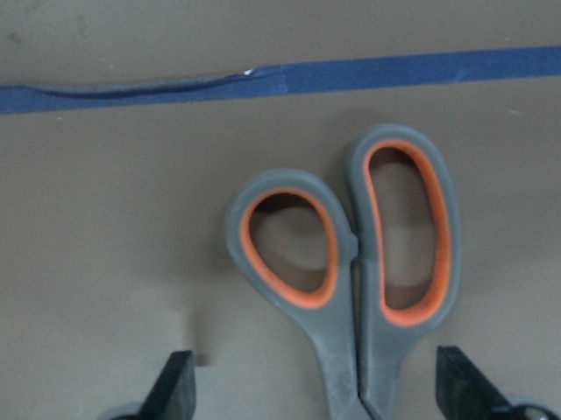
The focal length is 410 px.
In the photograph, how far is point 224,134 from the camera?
13.9 cm

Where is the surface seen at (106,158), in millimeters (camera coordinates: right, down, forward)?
(-59, -17, 138)

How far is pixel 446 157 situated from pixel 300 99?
0.055m

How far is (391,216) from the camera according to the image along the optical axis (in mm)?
144

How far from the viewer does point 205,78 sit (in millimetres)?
134

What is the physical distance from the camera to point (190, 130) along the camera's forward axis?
13.8 centimetres

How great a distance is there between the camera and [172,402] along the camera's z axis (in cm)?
11.7

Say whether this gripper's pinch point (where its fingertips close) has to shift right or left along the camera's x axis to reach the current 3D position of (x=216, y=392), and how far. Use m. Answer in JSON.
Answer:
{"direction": "left", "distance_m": 0.037}

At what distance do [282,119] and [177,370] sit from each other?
8.9 centimetres

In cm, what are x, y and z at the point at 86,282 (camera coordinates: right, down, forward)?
(-6.9, 2.6, 14.4)

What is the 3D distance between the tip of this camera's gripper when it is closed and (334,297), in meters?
0.036

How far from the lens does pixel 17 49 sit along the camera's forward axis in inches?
5.17

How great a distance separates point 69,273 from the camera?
143 millimetres

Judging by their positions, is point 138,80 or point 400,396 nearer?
point 138,80

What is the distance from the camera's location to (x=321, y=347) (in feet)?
0.467

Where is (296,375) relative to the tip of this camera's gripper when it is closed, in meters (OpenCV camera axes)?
(-0.006, 0.005, -0.007)

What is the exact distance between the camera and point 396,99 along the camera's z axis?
13.9cm

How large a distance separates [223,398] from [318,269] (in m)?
0.061

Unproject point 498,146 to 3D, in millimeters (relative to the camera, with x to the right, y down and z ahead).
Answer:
(76, -22, 143)

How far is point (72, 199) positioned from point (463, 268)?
0.141 meters

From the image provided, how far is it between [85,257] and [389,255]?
108mm

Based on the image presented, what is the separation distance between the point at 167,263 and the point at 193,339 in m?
0.030
